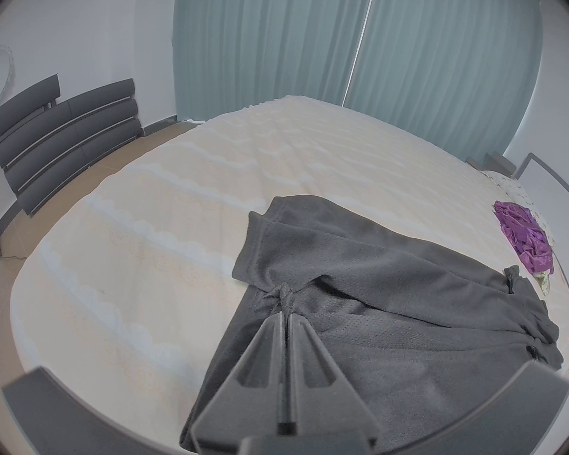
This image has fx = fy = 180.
With the surface at (168, 371) set to zero depth, the surface at (185, 187) sits at 4.5 inches.
From the camera's viewpoint, the closer of the surface at (272, 188) and the surface at (138, 316) is the surface at (138, 316).
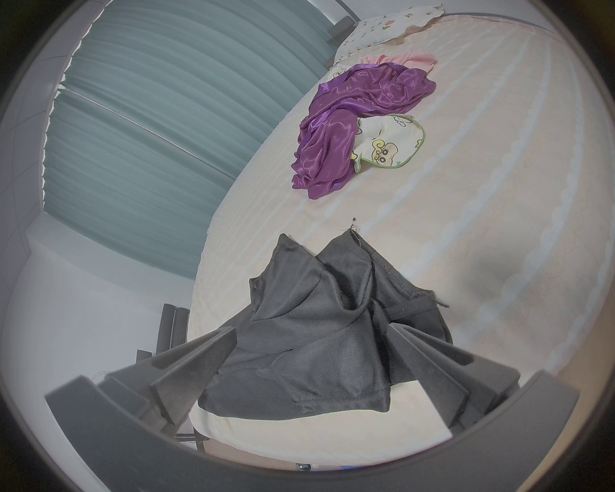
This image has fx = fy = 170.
With the surface at (374, 383) set to zero depth, the surface at (420, 147) sits at 2.8 inches.
From the camera's viewpoint, the closer of the surface at (219, 123) and the surface at (376, 190) is the surface at (376, 190).
